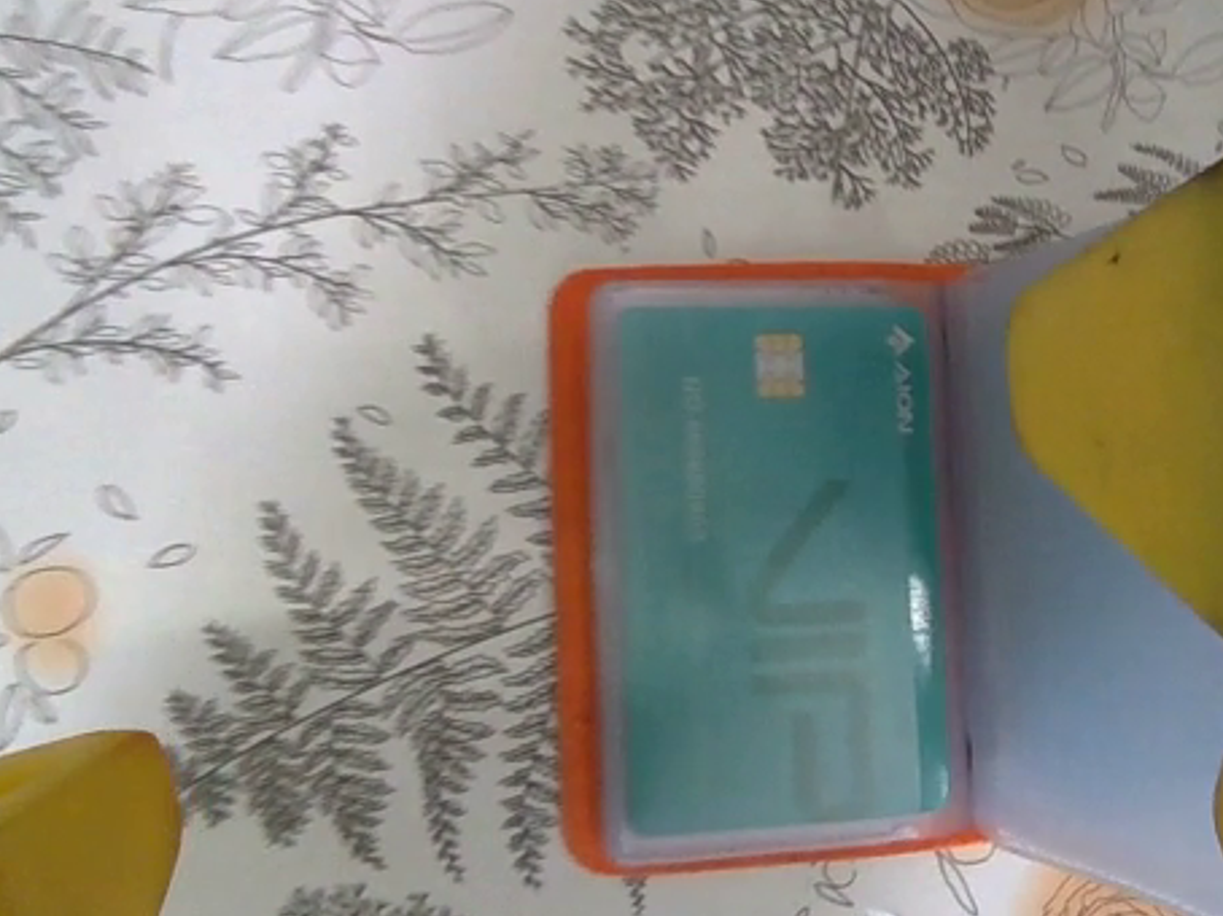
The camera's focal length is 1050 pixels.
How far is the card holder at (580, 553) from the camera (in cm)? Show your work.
Physical span: about 10.0 cm
Opposite edges: (937, 267), (956, 843)
Span in the image = sqrt((956 - 937)^2 + (843 - 267)^2) = 576 px
Distance = focal length * physical span / span in the image = 1050 * 10.0 / 576 = 18.2 cm
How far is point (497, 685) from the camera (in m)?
0.17
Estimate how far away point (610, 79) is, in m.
0.19
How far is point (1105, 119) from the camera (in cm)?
20.6
